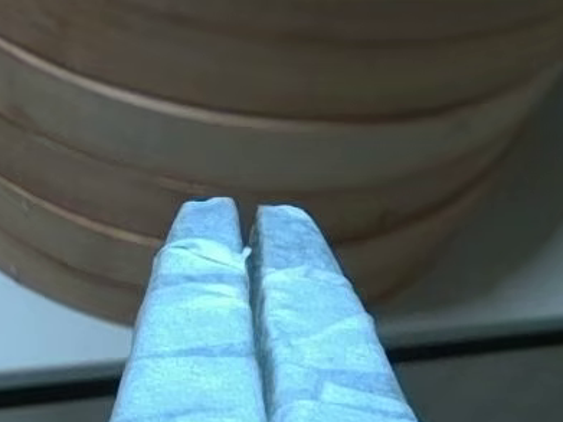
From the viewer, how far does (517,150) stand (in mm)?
461

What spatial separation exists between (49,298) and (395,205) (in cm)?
14.1

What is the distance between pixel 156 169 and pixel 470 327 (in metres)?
0.19

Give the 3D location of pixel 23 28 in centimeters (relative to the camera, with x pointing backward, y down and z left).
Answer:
(-25.2, -5.0, 7.1)

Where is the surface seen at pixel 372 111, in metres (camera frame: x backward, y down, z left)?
(-0.269, -0.027, -0.024)

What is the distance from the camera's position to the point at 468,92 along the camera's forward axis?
28.0cm

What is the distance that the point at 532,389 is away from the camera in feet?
1.63

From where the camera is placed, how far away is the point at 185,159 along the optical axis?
0.904ft

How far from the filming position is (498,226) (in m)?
0.44

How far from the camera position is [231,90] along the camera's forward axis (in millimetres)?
255

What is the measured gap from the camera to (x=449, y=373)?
1.493ft

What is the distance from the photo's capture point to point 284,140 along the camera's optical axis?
0.882ft

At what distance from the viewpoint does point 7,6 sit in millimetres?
249

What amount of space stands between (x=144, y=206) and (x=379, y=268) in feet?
0.36

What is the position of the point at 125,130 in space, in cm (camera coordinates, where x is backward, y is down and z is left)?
(-26.9, -2.3, 4.5)

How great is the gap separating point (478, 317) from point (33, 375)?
0.19 metres

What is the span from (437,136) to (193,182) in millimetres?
75

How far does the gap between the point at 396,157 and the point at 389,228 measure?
0.05 metres
